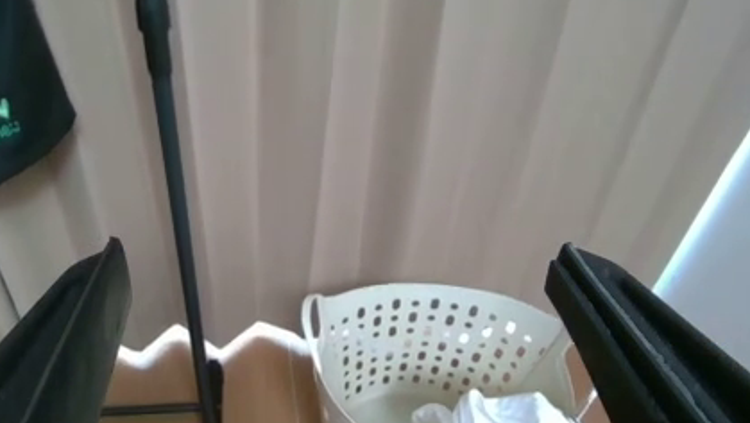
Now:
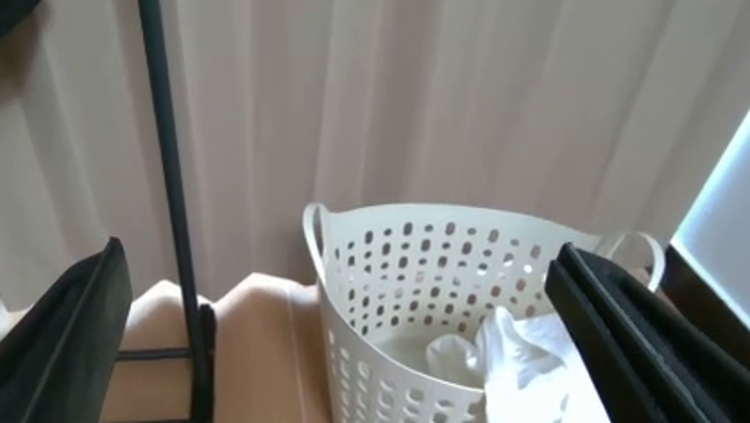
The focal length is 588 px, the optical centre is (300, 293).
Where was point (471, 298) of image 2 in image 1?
[454, 362]
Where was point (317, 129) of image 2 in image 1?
[315, 209]
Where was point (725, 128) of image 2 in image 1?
[689, 202]
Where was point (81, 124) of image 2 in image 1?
[101, 210]
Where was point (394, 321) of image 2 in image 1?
[386, 380]
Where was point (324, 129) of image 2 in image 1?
[321, 209]
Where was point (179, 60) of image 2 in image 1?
[190, 157]
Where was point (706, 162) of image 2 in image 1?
[672, 230]
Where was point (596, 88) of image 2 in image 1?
[569, 171]
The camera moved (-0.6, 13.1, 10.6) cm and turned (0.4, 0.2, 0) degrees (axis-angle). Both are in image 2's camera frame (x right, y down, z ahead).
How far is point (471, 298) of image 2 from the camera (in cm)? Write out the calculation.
Match in image 1: (454, 362)
Lens distortion: small
Without the rotation = (454, 362) rotated by (-0.4, -0.2, 0) degrees = (452, 366)
Disparity in y = 366 − 298 = 68 px
Pixels from centre = 366 − 293 = 73 px
Depth = (focal length × move down − pixels from centre × move ahead) / disparity = (588 × 13.1 − 73 × 10.6) / 68 = (7702.8 − 773.8) / 68 = 6929 / 68 = 101.9 cm
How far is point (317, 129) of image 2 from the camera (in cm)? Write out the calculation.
Match in image 1: (315, 209)
Lens distortion: small
Without the rotation = (315, 209) rotated by (-0.4, -0.2, 0) degrees = (313, 213)
Disparity in y = 213 − 129 = 84 px
Pixels from centre = 213 − 293 = -80 px
Depth = (focal length × move down − pixels from centre × move ahead) / disparity = (588 × 13.1 − (-80) × 10.6) / 84 = (7702.8 − (-848)) / 84 = 8550.8 / 84 = 101.8 cm
